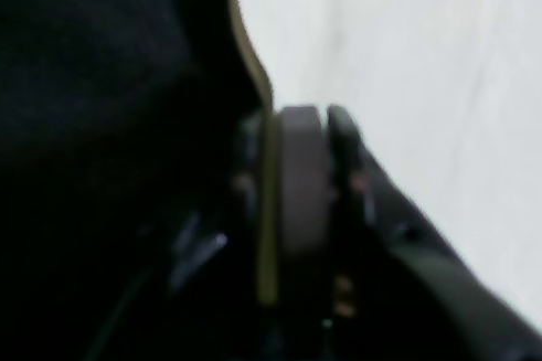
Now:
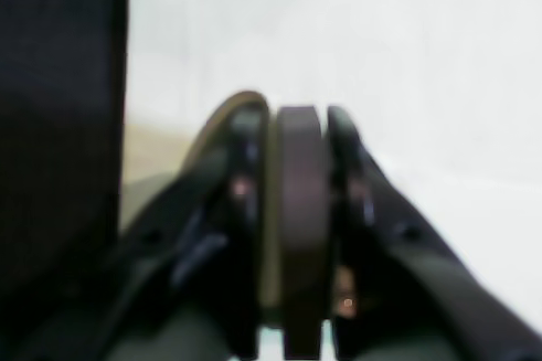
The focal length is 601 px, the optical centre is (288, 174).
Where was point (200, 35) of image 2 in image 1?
out of view
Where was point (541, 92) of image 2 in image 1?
out of view
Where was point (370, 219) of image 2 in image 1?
on the gripper
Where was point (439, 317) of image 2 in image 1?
on the gripper
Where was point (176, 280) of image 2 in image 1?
on the gripper
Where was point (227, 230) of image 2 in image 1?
on the gripper
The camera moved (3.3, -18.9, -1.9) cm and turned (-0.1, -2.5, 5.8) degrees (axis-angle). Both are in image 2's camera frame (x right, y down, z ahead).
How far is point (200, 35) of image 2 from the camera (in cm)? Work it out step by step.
Match in image 1: out of view, so can't triangulate
Estimated depth: about 17.0 cm
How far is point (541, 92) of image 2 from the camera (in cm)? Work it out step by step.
Match in image 1: out of view, so can't triangulate
Estimated depth: about 19.9 cm
